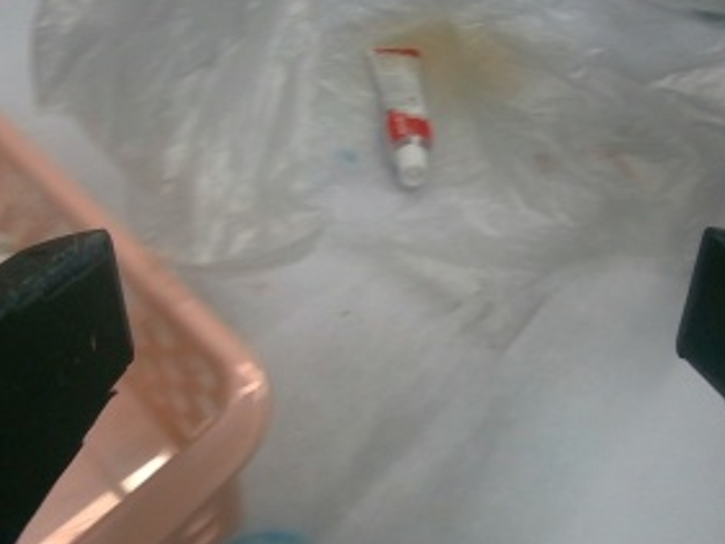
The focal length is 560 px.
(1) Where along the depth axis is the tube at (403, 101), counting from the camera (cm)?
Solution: The tube at (403, 101) sits about 30.0 cm away.
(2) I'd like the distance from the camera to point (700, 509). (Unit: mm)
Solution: Estimated at 184 mm.
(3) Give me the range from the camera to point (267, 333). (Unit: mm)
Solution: It's about 214 mm away.
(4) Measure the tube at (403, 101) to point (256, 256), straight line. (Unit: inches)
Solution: Around 4.9 in, point to point.
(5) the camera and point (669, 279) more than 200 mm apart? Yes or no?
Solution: Yes
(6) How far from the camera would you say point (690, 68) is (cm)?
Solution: I'd estimate 37.1 cm.
